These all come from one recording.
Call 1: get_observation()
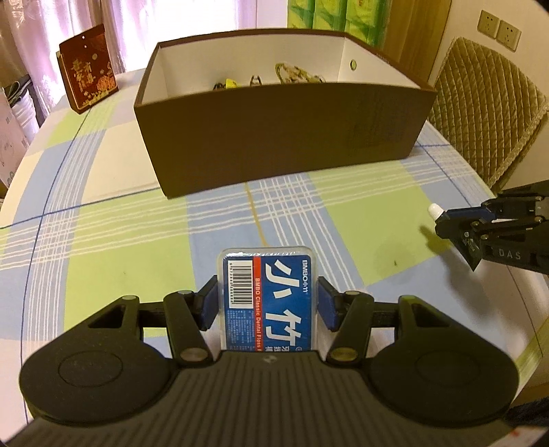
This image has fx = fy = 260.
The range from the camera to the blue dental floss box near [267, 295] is 0.129 meters.
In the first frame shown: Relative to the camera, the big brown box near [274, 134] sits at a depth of 0.244 meters.
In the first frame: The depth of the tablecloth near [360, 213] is 0.269 meters.
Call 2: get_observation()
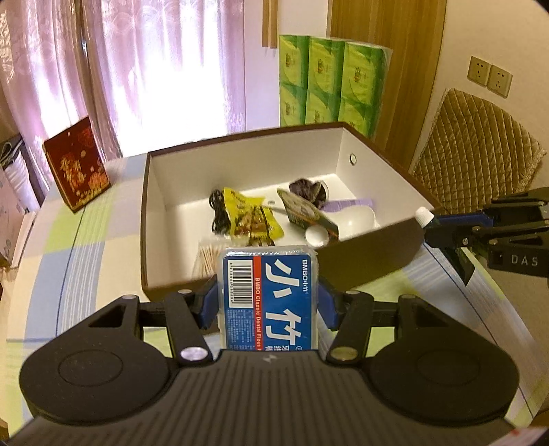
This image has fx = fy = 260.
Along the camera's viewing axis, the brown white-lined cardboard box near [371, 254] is 0.262 meters out.
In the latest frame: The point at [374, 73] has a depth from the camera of 0.424 meters.
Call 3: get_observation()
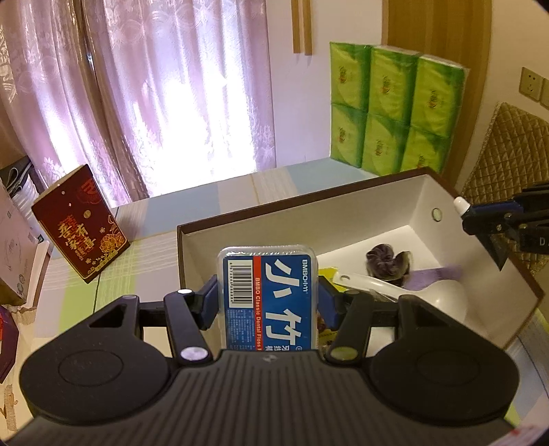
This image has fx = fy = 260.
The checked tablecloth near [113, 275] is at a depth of 0.345 meters.
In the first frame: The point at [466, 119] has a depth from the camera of 0.620 meters.
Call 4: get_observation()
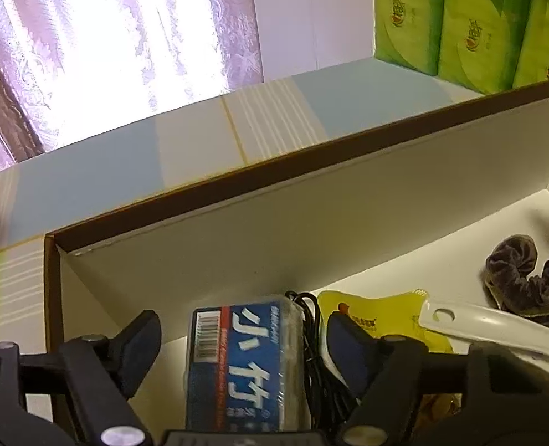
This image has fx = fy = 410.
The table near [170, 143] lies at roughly 0.362 meters from the camera.
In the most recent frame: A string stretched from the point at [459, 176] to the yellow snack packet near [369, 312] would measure 0.095 meters.
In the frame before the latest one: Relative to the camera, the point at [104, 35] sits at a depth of 0.722 meters.
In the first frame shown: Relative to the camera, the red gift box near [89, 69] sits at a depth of 0.342 meters.
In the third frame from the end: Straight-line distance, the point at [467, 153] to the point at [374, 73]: 0.493 meters.
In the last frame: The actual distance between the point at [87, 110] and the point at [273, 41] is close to 0.611 meters.
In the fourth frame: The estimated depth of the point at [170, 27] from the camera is 1.097 meters.
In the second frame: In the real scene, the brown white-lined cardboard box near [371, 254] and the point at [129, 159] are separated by 0.562 meters, point to point.
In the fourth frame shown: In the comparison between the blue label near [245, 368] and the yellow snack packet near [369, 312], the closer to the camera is the blue label.
